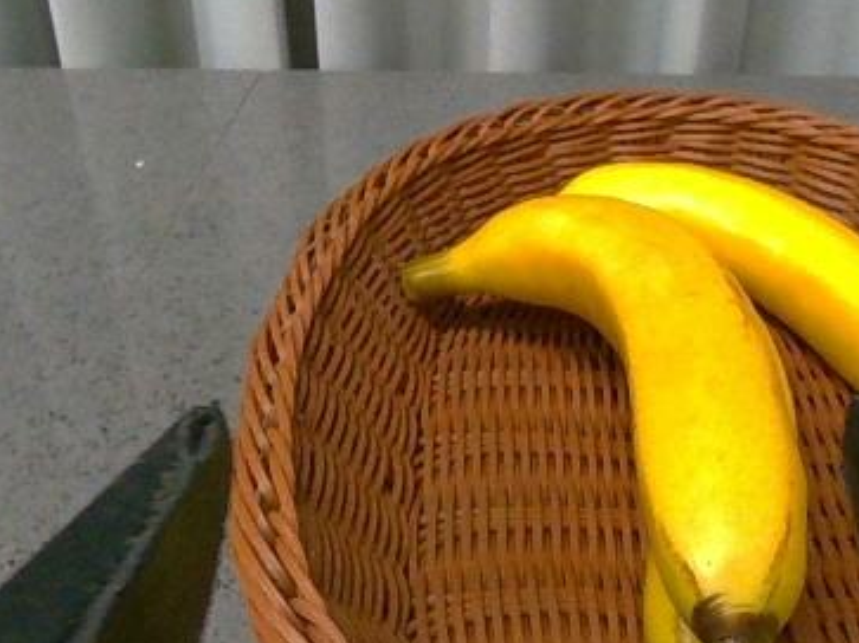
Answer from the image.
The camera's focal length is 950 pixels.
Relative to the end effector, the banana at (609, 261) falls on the right.
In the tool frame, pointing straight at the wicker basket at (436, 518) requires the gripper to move down.
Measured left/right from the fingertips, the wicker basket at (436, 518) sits 0.6 cm to the left.
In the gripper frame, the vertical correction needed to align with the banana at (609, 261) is 8.2 cm down.
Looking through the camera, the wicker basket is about 27.3 cm away.
